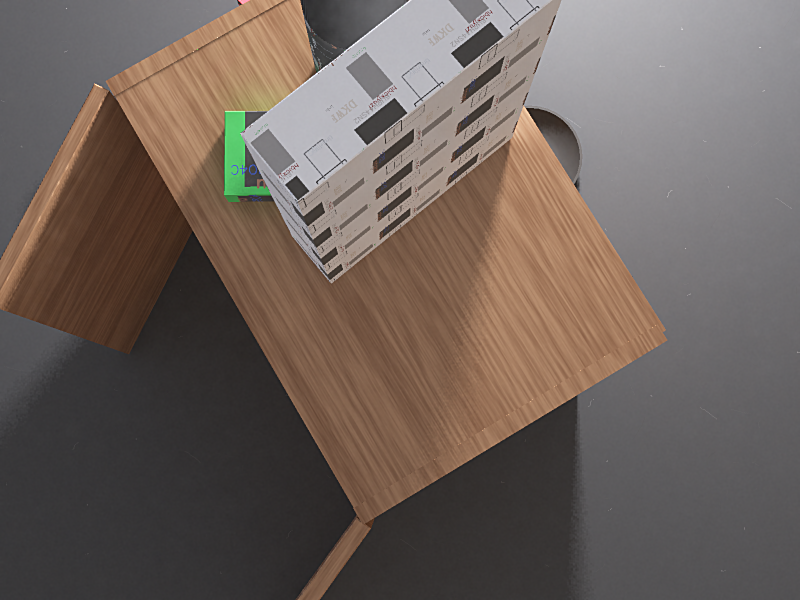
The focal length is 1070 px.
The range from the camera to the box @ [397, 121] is 595 millimeters.
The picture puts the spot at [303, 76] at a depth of 902 millimeters.
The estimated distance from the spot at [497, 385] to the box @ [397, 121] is 329 millimeters.
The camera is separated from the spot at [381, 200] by 739 millimeters.
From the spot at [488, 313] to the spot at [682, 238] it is 548 millimeters.
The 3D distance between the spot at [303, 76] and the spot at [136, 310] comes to 470 millimeters.
